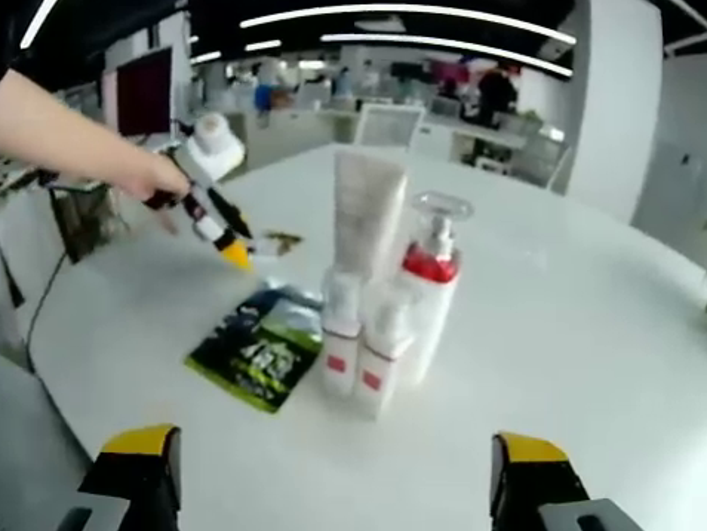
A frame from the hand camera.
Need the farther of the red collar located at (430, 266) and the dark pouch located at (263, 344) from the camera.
the dark pouch
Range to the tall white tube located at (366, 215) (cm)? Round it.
21 cm
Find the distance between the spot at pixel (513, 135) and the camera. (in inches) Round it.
107 in
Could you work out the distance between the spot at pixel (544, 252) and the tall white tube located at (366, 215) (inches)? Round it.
18 in
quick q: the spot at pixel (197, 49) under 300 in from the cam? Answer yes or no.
yes
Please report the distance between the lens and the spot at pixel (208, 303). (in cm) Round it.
34 cm
